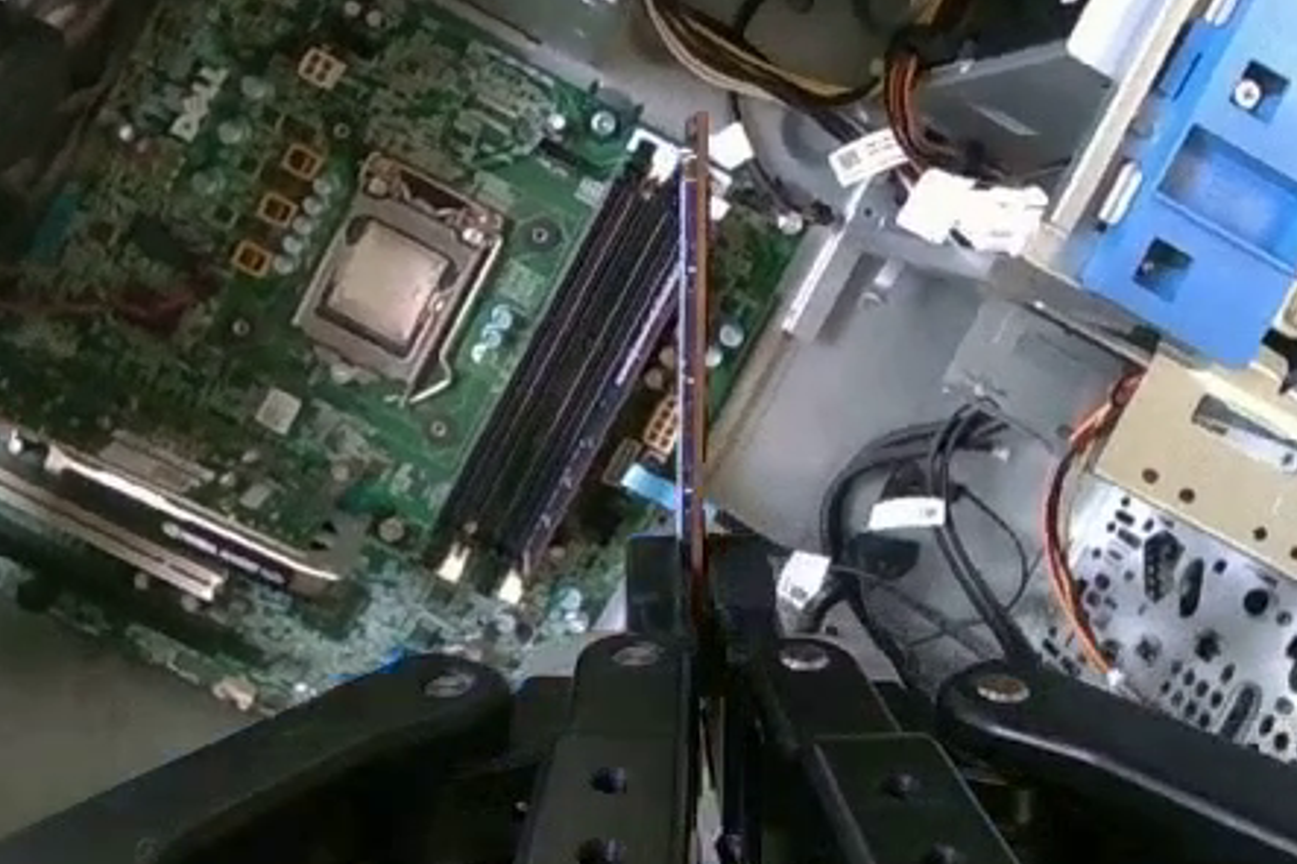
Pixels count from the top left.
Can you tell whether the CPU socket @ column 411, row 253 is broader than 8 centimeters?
no
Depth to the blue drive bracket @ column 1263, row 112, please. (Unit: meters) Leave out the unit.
0.249
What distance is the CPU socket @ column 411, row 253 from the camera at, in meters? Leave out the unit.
0.388
